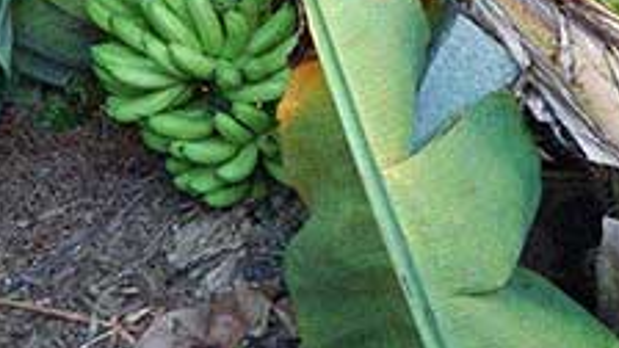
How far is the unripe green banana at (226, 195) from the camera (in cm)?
112.4
